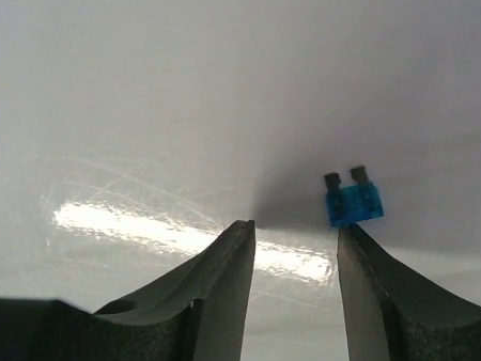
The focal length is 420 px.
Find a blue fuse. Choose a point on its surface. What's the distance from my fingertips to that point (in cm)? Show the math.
Where the fingertips would meet: at (287, 231), depth ≈ 14.9 cm
Blue fuse: at (351, 204), depth ≈ 14.7 cm
Ahead = object depth − fingertip depth = 14.7 − 14.9 = -0.2 cm
Right of the fingertips ≈ 2.2 cm
Down from the fingertips ≈ -0.9 cm
Straight-line distance = √(ahead² + right² + down²) = √((-0.2)² + 2.2² + (-0.9)²) = 2.4 cm
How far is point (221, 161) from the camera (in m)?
0.150
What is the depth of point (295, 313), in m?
0.168
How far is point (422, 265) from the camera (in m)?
0.153
